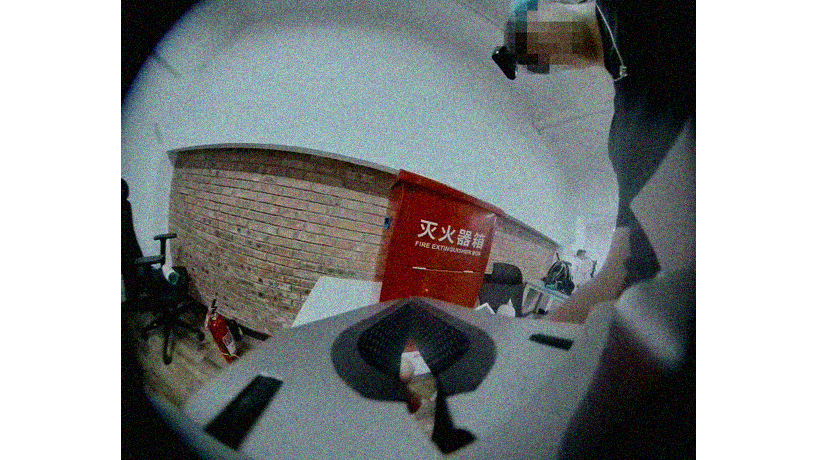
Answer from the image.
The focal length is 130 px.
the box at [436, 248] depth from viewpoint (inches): 13.5
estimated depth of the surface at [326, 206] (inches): 27.6
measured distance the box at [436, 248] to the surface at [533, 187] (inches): 63.7
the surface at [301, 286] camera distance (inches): 27.0
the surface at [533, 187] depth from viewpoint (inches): 45.4
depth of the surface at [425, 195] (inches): 12.6
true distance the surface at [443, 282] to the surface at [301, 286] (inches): 33.8
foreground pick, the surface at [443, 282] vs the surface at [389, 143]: surface at [443, 282]
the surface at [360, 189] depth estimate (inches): 29.7
